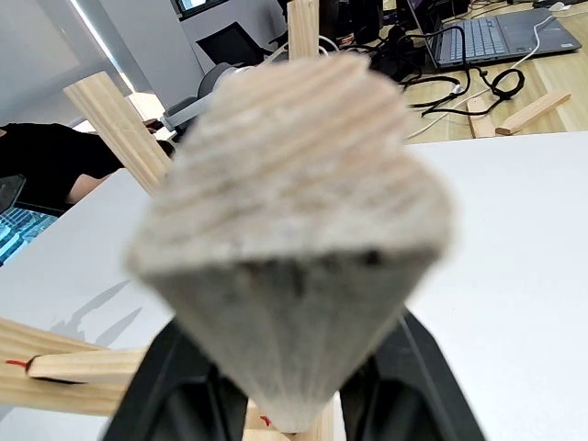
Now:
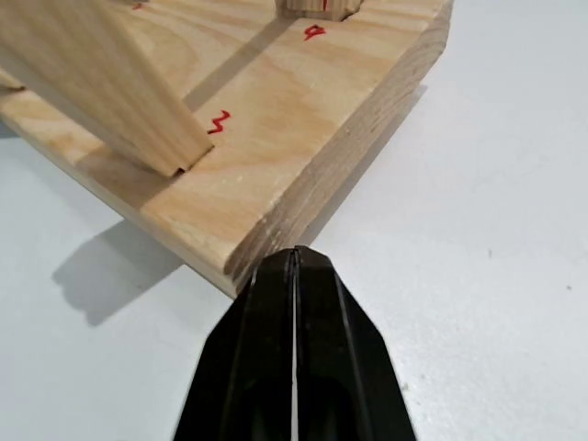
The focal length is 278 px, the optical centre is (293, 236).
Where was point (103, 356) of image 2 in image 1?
out of view
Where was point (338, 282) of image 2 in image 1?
on the gripper
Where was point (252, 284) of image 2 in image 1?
on the gripper
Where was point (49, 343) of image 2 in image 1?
out of view
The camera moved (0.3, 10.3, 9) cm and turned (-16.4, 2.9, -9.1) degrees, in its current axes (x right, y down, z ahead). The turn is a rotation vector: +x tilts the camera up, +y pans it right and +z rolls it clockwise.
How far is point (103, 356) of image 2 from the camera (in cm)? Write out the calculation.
Same point in image 1: out of view, so can't triangulate
Estimated depth ≈ 11.7 cm
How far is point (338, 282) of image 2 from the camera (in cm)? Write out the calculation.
Same point in image 1: it moves with the camera, so can't triangulate
Estimated depth ≈ 7.4 cm
